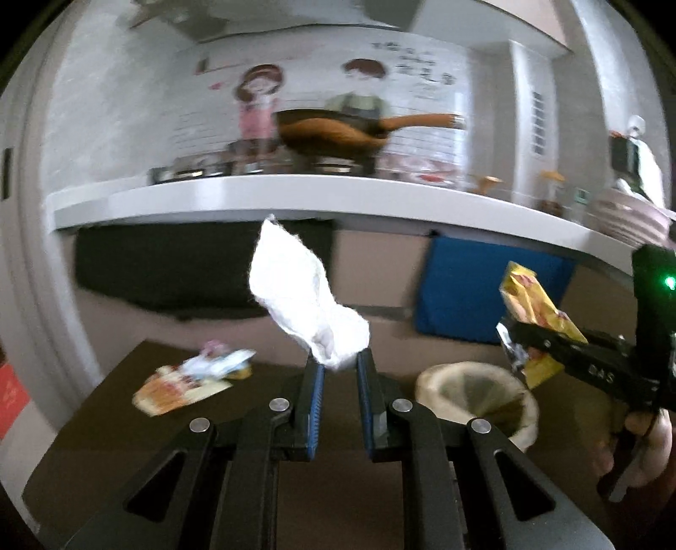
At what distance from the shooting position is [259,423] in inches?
2.72

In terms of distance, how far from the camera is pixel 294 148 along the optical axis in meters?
0.553

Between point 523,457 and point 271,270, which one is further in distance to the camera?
point 271,270

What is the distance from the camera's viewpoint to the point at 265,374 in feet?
1.514

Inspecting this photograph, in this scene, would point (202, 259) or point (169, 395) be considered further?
point (202, 259)

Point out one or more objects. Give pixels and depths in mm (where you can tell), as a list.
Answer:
- dark table [127,423]
- crumpled white tissue [304,296]: 115 mm
- pale round bin [478,402]: 441 mm

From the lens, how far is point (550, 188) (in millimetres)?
617

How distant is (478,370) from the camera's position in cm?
45.6

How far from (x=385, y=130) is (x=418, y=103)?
1.560 feet

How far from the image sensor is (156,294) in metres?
0.414

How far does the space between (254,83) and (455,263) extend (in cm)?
95.1

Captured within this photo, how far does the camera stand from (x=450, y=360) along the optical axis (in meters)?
0.488

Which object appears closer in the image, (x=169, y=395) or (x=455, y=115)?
(x=169, y=395)

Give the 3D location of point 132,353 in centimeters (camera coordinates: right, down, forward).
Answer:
(-45.9, 15.0, 43.4)

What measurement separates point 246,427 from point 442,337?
463mm

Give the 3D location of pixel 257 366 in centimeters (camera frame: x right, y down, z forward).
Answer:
(-15.9, 15.9, 48.1)

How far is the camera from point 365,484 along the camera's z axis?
0.268 metres

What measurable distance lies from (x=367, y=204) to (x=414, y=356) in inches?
12.03
